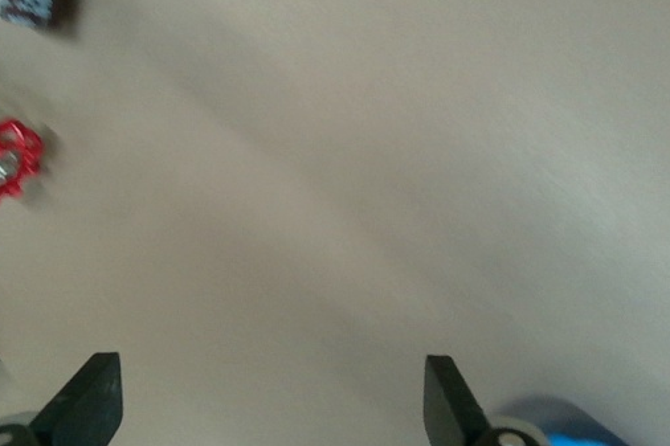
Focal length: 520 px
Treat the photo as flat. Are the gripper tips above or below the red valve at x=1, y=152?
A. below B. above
A

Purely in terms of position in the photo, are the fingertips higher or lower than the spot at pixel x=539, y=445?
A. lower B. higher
B

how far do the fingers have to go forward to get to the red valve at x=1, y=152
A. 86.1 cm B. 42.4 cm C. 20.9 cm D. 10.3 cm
D

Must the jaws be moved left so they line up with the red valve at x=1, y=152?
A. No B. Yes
B

